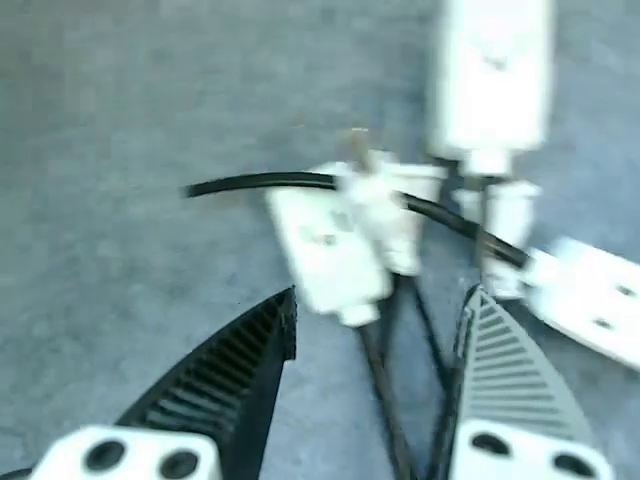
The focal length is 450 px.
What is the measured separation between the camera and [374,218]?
0.149 m

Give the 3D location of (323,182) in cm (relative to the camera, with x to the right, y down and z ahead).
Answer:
(0.1, -1.9, 14.8)

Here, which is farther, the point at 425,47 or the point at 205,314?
the point at 205,314

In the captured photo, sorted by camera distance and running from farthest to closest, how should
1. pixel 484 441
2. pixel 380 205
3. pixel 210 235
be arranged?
1. pixel 210 235
2. pixel 380 205
3. pixel 484 441

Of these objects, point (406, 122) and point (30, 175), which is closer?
point (406, 122)

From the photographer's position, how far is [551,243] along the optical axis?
15.7 cm

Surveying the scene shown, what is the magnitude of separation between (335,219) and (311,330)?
0.168 feet

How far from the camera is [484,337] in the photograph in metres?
0.104

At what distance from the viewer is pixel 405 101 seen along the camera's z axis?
159mm

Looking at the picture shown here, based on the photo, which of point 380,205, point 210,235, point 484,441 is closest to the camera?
point 484,441

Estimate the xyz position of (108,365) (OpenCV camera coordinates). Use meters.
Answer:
(-0.091, 0.054, 0.195)

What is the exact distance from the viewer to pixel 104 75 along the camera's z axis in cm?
17.8

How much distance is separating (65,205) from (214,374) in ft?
0.433

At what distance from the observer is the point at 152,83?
0.175 meters

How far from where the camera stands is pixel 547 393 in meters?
0.087

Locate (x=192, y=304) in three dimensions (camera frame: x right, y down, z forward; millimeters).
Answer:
(-52, 26, 184)

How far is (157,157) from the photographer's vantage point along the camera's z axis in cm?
17.9

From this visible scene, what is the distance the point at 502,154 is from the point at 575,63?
43 millimetres

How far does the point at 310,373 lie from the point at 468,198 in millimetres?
90

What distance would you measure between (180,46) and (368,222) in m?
0.099

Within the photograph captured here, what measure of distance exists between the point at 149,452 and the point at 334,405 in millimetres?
118

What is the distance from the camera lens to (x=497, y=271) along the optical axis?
0.152m

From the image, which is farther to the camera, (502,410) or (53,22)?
(53,22)
